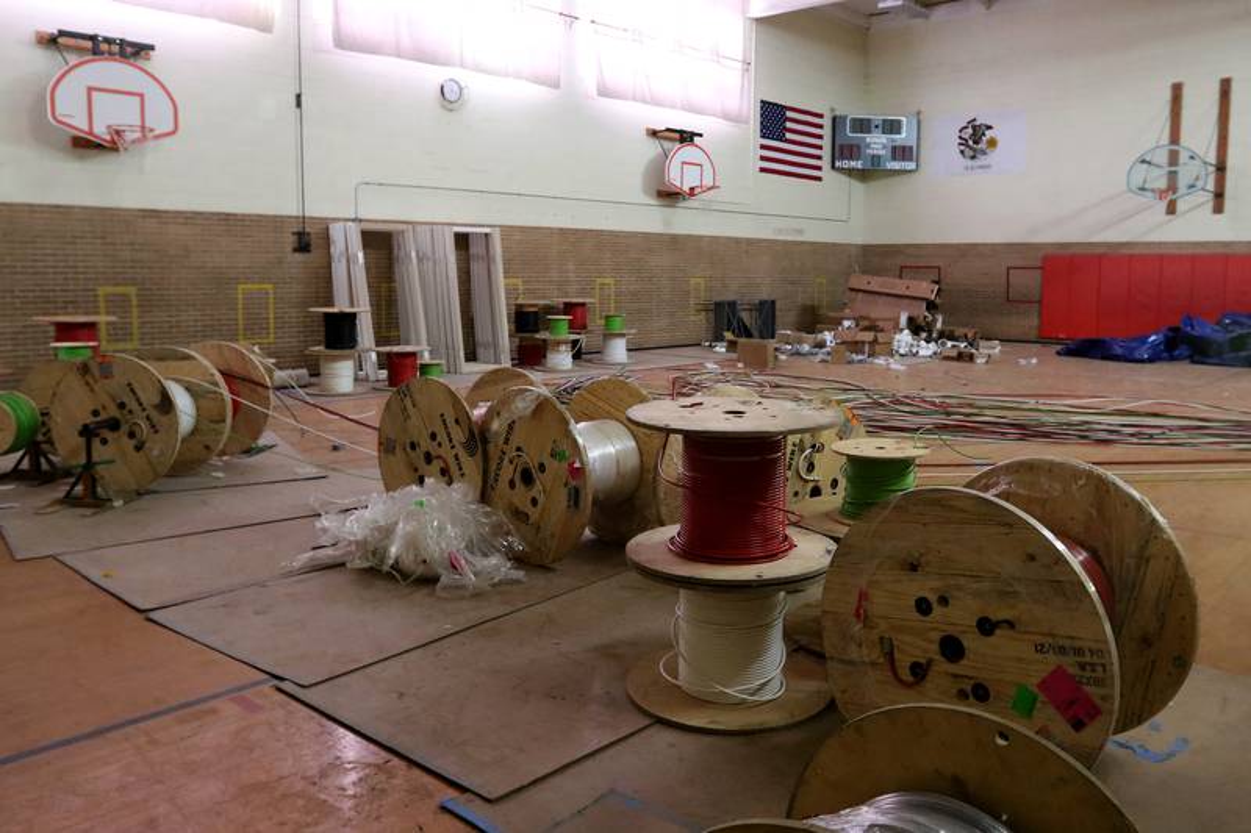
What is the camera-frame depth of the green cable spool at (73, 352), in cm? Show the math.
Edges: (55, 352), (94, 351)
True span across the view ≈ 22.4 cm
Apparent span = √((94 − 55)² + (352 − 351)²) = 39 px
Focal length ≈ 960 px
Depth = focal length × true span / apparent span = 960 × 22.4 / 39 = 551.4 cm
